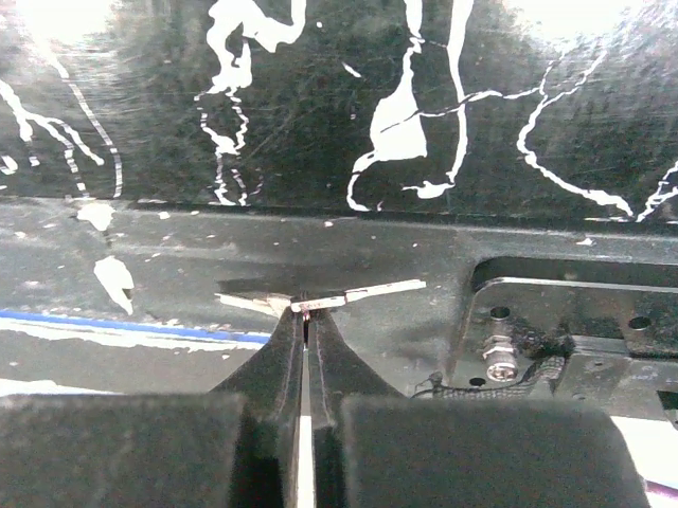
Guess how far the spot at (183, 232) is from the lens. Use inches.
Roughly 6.1 in.
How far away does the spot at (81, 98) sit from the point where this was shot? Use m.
That's 0.124 m.
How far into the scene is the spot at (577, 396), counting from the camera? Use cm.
Roughly 17.4 cm from the viewpoint.
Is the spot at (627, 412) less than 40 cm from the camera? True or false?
true
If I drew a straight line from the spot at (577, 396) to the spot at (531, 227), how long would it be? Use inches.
approx 3.2 in
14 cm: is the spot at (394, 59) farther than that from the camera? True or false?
false
